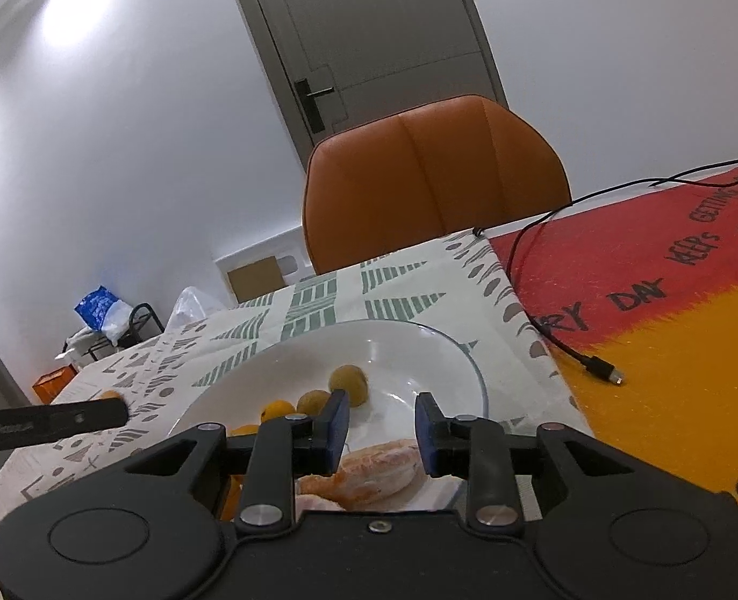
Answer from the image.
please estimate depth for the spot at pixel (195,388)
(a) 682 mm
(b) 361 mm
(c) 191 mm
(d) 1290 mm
(b) 361 mm
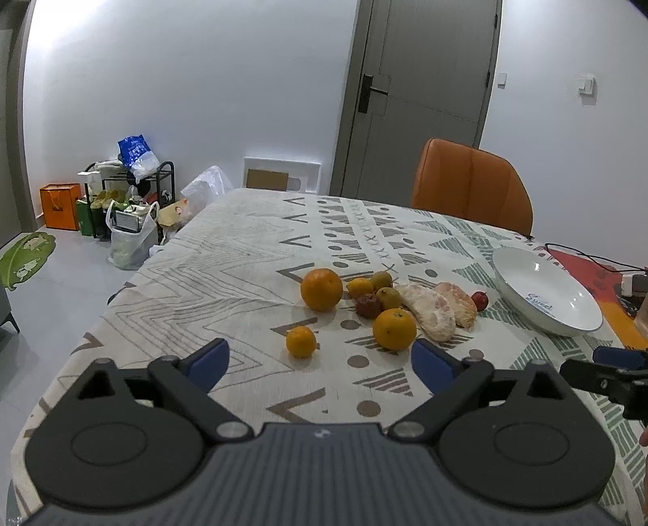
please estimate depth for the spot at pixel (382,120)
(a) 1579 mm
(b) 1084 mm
(a) 1579 mm
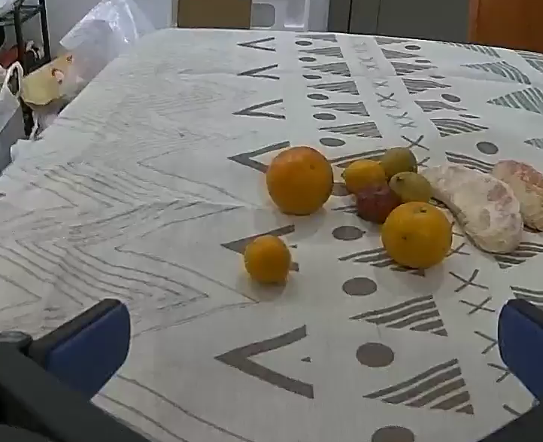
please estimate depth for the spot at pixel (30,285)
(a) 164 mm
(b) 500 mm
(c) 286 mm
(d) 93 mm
(c) 286 mm
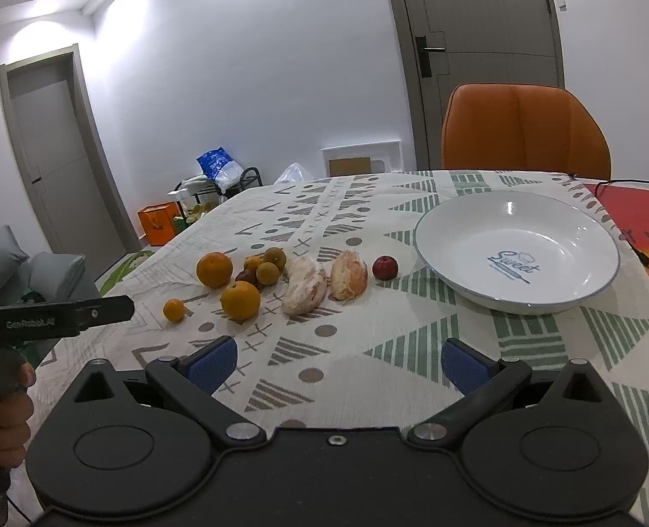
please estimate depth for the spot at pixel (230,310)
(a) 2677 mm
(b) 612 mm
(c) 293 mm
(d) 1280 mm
(c) 293 mm
